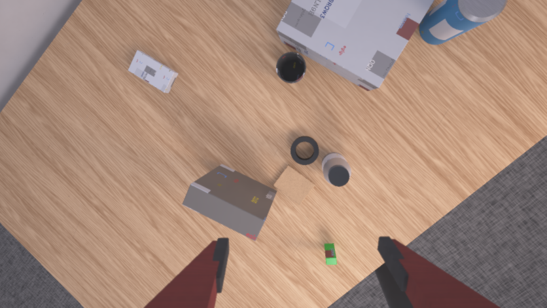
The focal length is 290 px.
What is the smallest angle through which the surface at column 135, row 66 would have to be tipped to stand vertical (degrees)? 90 degrees.
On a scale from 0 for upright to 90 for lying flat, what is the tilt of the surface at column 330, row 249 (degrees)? 0 degrees.
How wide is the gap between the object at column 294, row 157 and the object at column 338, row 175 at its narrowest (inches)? 0.4in.
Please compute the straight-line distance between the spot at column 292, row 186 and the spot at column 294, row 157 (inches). 2.2in.
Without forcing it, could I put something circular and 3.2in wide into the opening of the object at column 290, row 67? Nope.
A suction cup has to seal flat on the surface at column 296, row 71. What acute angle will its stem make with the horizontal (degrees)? 90 degrees.
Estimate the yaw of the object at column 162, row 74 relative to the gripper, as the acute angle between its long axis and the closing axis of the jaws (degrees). 31 degrees.
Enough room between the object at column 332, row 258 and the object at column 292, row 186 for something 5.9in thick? Nope.
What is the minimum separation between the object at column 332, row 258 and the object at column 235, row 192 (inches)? 4.8in.
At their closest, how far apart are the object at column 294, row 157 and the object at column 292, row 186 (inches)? 0.6in.
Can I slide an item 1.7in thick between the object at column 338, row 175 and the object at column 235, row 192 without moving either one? Yep.
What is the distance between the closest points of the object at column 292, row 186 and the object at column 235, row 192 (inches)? 0.2in.
